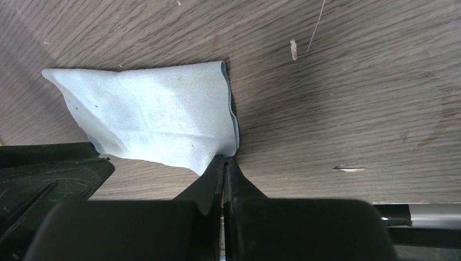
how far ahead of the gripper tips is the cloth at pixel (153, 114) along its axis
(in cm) Roughly 2.2 cm
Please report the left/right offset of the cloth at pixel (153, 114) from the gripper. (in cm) 4.4 cm left
